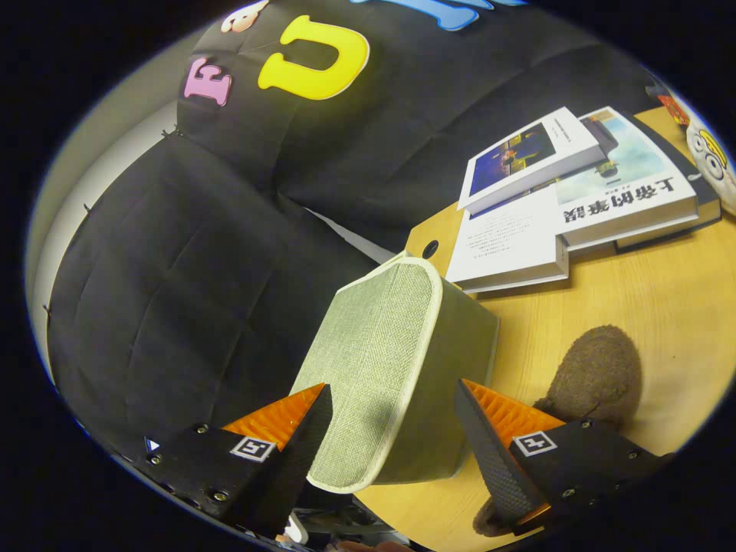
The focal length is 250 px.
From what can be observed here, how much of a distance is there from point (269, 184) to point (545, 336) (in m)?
1.07

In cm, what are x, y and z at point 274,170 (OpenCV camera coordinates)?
(-37.1, -46.9, 85.5)

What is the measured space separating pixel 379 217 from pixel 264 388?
2.695 ft

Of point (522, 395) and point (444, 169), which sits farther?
point (444, 169)

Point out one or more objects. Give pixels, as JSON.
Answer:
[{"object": "white plush toy", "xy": [720, 165]}, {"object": "wooden table", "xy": [678, 307]}, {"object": "storage box", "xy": [386, 360]}, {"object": "brown fuzzy shoe", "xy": [597, 376]}]

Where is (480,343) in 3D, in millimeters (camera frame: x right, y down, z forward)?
(126, 88, 255)

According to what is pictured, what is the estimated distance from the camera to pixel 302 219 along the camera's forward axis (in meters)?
0.98

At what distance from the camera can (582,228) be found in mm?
168

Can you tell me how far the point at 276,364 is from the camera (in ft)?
2.69

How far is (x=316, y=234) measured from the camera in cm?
99.1

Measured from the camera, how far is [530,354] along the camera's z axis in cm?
22.4

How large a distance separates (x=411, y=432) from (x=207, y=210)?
106.2 centimetres

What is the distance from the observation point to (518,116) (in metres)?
0.35

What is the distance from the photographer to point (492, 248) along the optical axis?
279mm

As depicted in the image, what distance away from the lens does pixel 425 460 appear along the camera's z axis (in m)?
0.17

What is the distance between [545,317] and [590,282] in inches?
2.89

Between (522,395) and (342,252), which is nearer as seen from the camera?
(522,395)

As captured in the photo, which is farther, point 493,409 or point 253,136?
point 253,136
